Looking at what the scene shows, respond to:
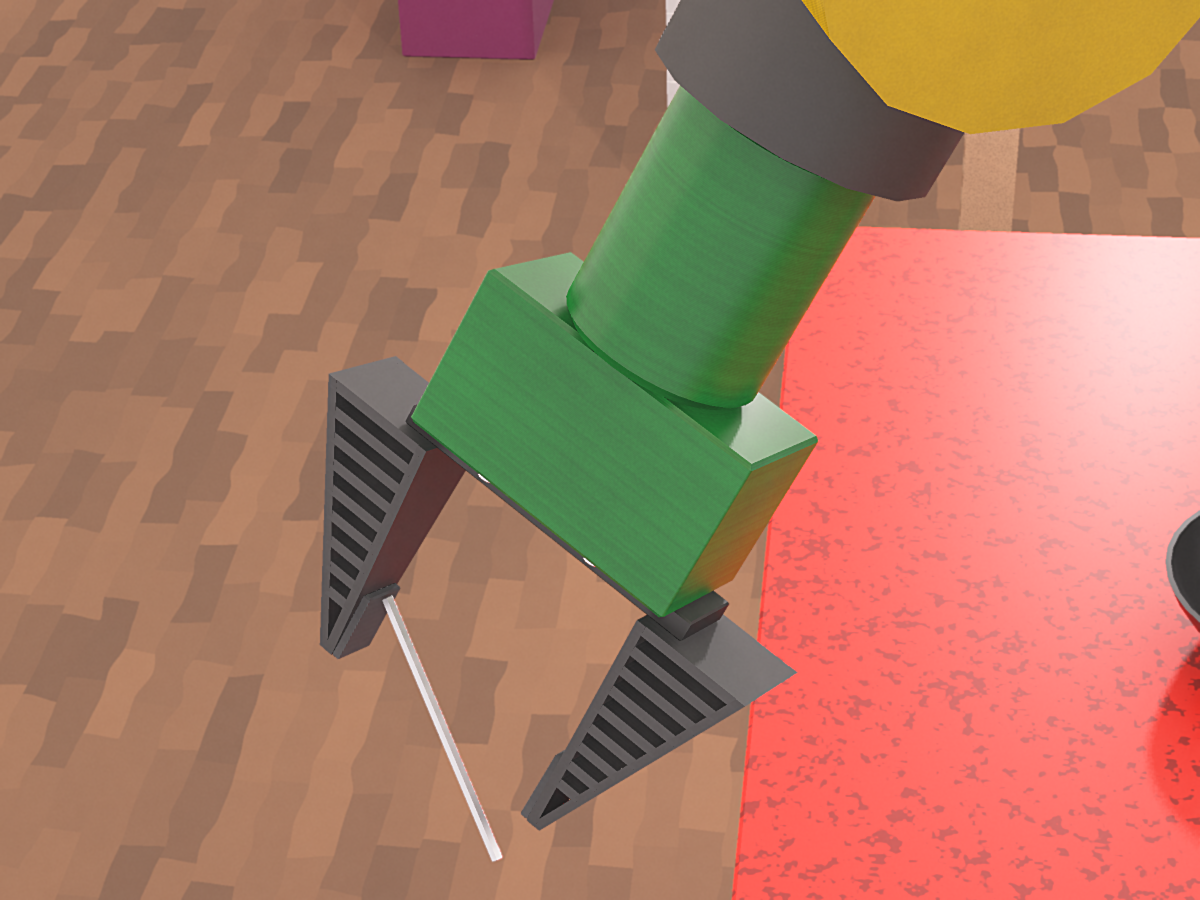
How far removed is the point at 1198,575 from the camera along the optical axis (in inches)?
48.38

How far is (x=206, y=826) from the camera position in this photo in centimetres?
230.9

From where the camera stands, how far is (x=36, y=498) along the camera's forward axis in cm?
277.4

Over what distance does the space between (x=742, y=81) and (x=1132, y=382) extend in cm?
95.9

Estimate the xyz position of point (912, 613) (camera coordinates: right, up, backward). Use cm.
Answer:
(16.4, -8.6, -124.0)

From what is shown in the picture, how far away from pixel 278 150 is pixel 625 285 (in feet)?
9.909

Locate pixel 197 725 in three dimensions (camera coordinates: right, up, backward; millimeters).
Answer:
(-415, -284, -2433)

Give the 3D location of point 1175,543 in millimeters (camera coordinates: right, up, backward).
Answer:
(297, -48, -1217)

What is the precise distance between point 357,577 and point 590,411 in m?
0.090

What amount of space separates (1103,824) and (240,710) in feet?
4.851

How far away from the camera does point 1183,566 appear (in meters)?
1.220

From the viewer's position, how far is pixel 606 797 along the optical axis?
2.328 m

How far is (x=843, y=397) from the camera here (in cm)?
141.2

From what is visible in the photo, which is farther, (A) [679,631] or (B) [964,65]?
(A) [679,631]

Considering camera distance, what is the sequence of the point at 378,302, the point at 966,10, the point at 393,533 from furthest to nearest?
the point at 378,302, the point at 393,533, the point at 966,10

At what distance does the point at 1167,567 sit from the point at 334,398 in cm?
70.6

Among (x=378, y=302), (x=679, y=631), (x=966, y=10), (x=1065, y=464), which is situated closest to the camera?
(x=966, y=10)

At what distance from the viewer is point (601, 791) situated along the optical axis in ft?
1.912

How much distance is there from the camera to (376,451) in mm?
599

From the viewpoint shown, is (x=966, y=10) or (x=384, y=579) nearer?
(x=966, y=10)

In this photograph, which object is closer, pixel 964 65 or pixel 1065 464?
pixel 964 65

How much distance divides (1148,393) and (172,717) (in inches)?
52.34

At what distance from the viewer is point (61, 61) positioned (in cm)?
376.6
